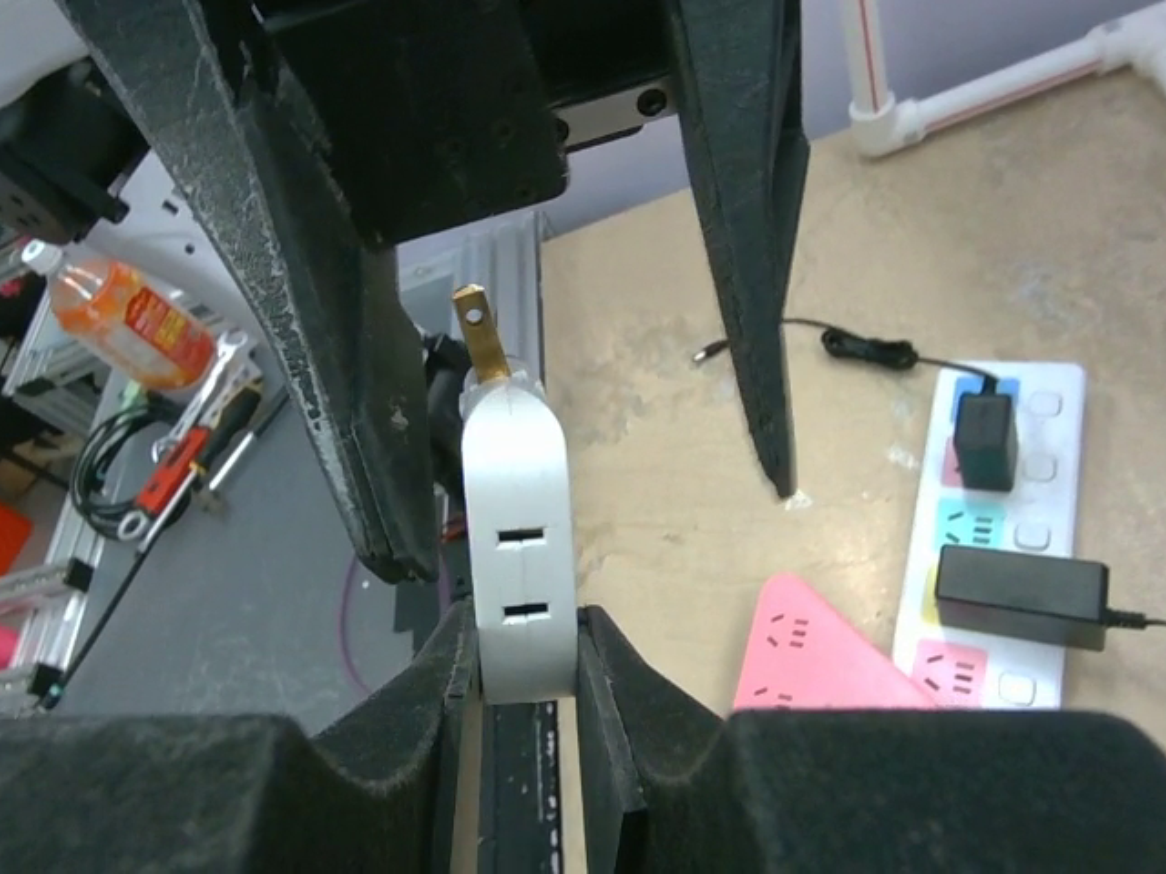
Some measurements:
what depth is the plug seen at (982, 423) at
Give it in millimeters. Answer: approximately 415 mm
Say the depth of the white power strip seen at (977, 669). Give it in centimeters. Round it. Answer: approximately 41 cm
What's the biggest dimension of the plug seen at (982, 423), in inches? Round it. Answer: approximately 2 in
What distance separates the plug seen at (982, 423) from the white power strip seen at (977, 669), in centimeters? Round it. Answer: approximately 13 cm
